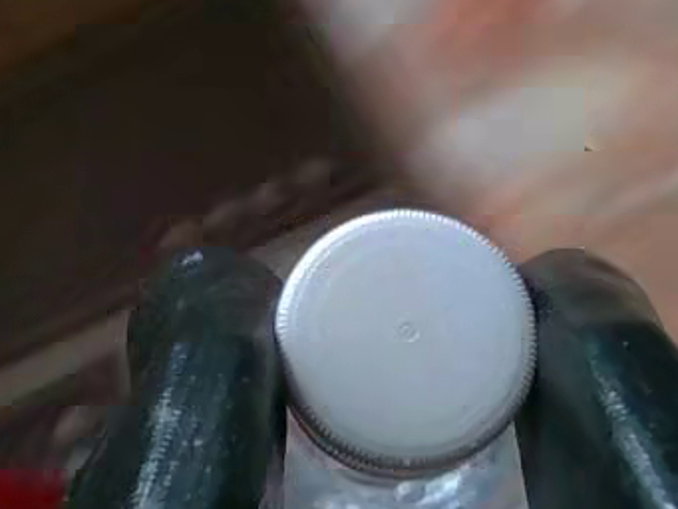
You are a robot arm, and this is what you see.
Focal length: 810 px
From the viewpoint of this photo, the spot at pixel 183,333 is 76 mm away.
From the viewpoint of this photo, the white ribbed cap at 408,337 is 83 mm away.
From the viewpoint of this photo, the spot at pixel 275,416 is 75 mm away.
